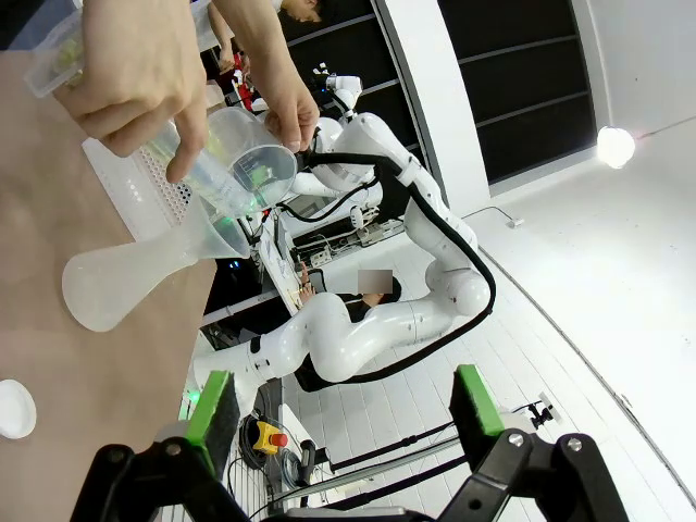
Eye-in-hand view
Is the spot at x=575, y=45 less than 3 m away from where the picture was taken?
No
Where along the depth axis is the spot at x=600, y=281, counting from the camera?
Roughly 3.27 m
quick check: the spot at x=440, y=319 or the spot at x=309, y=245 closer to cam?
The spot at x=440, y=319
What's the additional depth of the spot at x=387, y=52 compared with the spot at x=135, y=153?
Roughly 3.58 m
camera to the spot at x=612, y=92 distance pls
Roughly 4.34 m
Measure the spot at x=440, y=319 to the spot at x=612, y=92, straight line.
Roughly 5.63 m
